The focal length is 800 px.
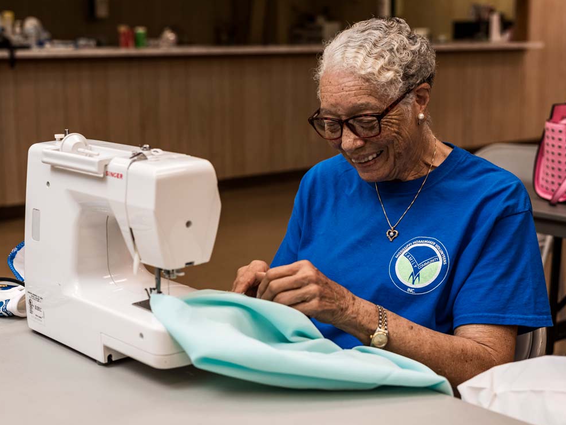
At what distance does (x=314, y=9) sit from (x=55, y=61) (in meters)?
4.51

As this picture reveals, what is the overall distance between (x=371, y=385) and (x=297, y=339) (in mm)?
126

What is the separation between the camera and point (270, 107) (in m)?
6.63

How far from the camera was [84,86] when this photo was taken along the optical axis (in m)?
5.50

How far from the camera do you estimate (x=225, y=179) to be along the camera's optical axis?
6466 millimetres

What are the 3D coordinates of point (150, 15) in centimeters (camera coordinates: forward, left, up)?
(810, 134, 200)

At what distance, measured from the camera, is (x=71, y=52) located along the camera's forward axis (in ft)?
17.1

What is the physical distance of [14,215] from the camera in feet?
17.8

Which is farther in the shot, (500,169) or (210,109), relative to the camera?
(210,109)

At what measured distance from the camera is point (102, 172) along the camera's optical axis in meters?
1.20

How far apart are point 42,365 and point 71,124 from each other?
4510 mm

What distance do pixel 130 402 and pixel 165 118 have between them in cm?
509

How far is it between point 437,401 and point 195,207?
432 mm

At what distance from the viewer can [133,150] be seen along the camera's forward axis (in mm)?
1219

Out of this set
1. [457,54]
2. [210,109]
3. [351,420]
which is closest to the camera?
[351,420]

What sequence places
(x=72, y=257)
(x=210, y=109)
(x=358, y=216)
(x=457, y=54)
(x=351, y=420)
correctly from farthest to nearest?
(x=457, y=54) > (x=210, y=109) > (x=358, y=216) > (x=72, y=257) > (x=351, y=420)

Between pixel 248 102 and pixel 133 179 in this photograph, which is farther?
pixel 248 102

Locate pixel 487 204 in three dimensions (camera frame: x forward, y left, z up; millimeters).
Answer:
(1423, -362, 14)

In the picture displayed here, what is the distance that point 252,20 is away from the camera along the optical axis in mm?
8306

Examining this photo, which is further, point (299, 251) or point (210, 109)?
point (210, 109)

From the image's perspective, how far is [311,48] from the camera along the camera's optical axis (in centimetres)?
663

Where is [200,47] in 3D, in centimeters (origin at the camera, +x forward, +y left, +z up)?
(603, 62, 124)

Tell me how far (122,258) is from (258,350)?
39 cm
